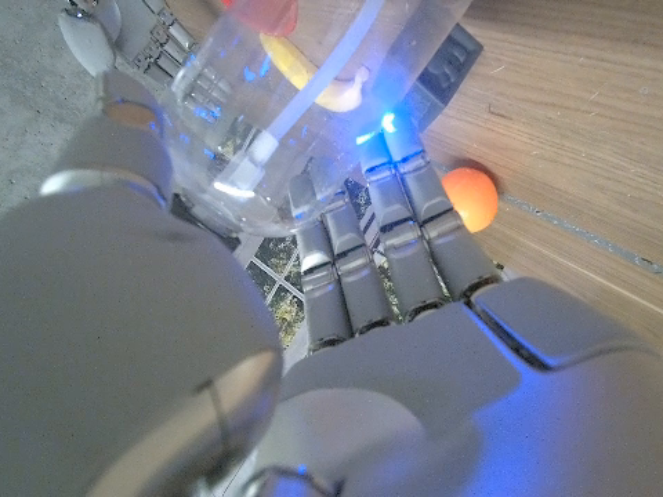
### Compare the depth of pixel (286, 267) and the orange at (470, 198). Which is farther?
pixel (286, 267)

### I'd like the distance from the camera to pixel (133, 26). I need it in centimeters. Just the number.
40.2

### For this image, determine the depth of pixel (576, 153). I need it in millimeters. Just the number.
239

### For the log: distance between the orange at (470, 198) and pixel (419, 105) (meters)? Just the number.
0.139

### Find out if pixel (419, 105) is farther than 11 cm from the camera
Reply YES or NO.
YES

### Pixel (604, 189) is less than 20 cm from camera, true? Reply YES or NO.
NO

